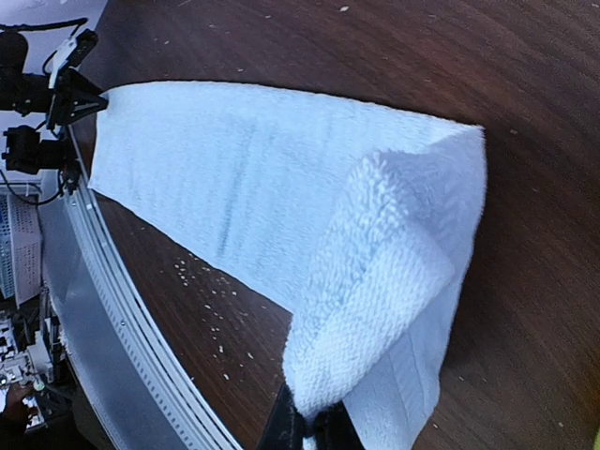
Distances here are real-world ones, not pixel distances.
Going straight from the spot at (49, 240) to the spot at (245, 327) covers 74cm.
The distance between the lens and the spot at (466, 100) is 18cm.
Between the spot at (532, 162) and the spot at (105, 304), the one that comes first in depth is the spot at (532, 162).
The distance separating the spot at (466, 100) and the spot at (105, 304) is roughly 57cm.
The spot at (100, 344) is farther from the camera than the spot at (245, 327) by 21cm.
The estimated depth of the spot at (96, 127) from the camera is 46cm.
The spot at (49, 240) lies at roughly 67cm from the camera.
